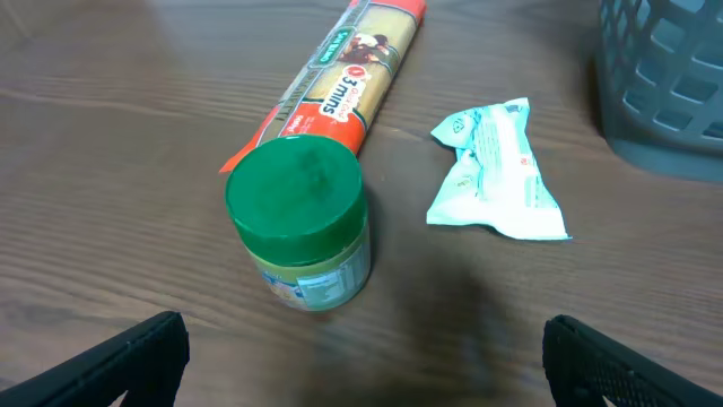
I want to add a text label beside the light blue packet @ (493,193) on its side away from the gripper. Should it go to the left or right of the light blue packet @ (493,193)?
right
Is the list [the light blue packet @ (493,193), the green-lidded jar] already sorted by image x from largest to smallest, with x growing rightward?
yes
